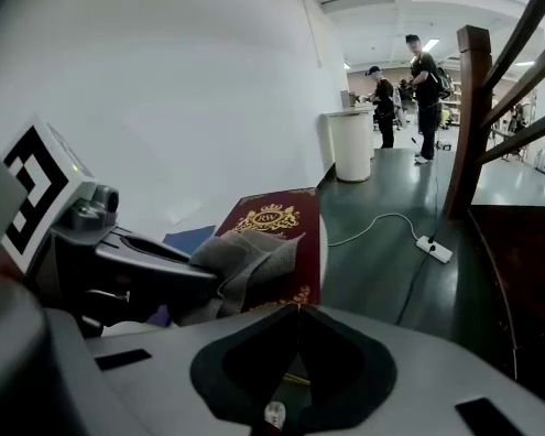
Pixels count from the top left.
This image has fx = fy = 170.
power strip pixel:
column 437, row 250
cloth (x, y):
column 248, row 261
